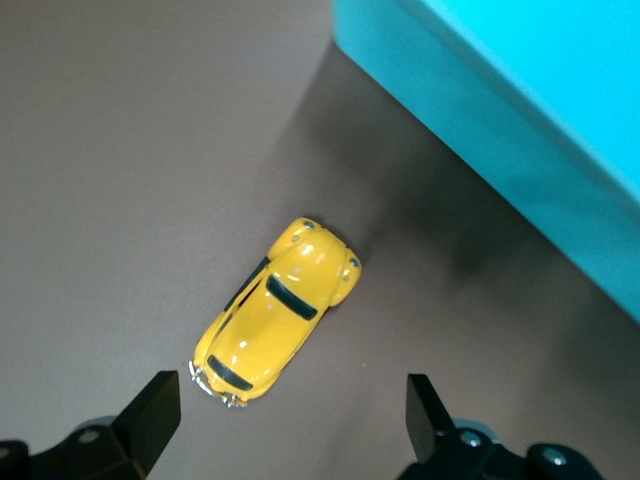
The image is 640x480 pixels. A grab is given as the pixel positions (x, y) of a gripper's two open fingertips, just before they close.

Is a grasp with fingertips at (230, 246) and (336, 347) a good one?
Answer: Yes

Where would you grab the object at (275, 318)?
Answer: [[228, 273], [319, 347]]

